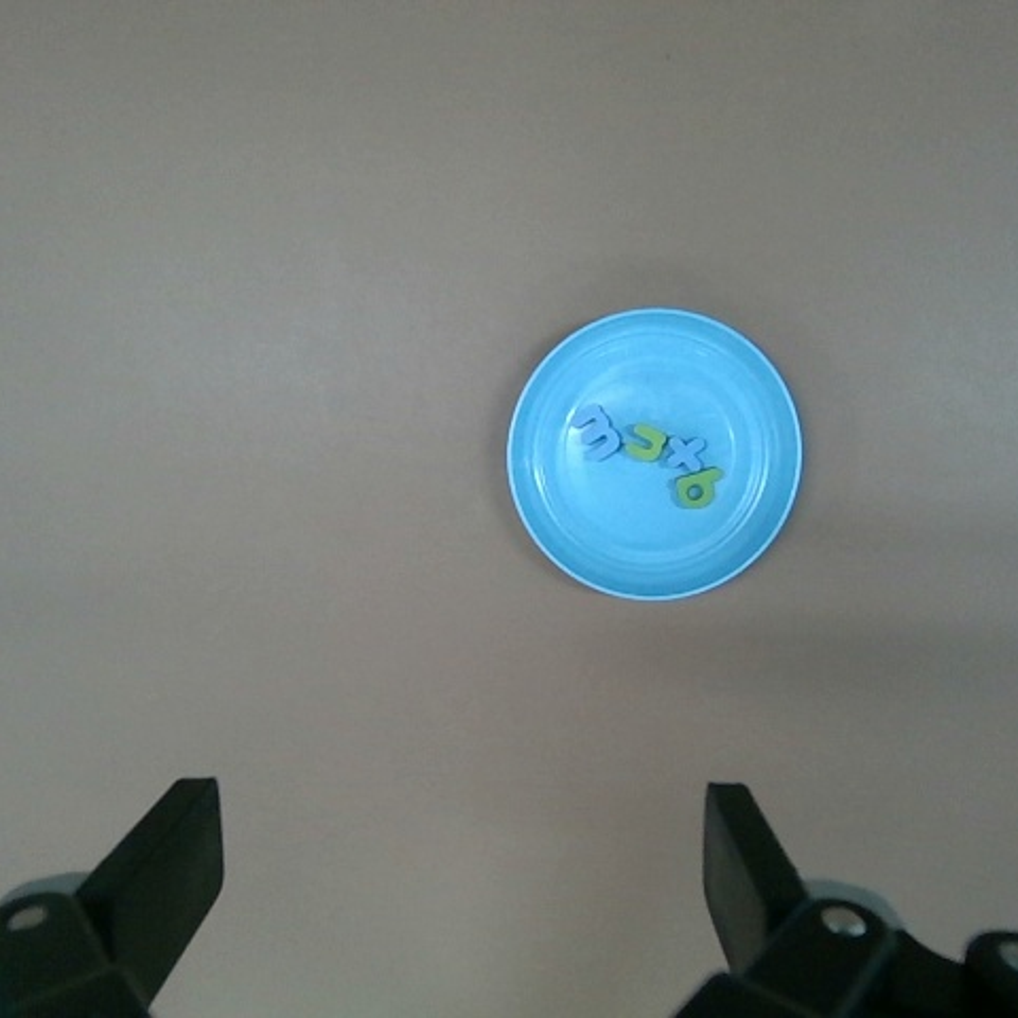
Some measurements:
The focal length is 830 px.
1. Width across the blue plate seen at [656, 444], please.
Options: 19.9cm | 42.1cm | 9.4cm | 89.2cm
19.9cm
